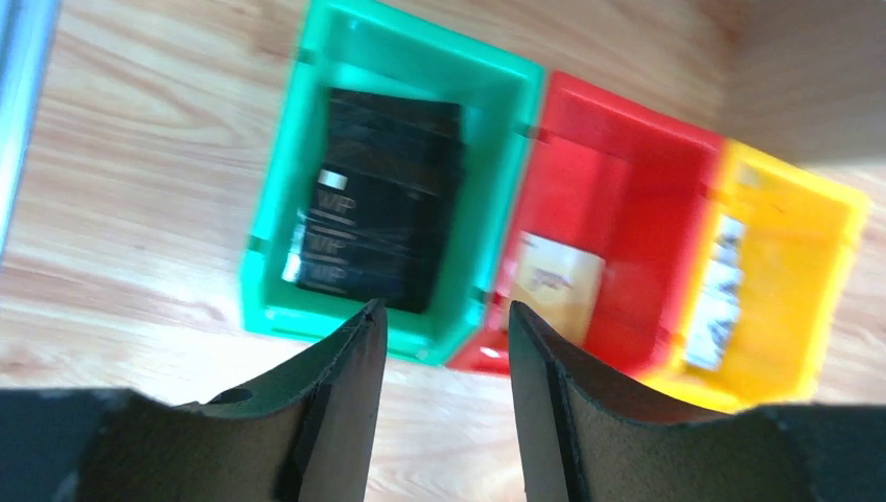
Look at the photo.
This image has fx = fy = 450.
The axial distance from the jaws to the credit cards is 12.7 centimeters.
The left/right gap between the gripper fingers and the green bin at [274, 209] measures 8.1 centimeters left.
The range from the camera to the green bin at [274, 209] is 21.0 centimeters.
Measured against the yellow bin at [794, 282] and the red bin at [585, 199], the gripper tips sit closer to the red bin.
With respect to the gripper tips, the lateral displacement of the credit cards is 4.3 centimeters left.
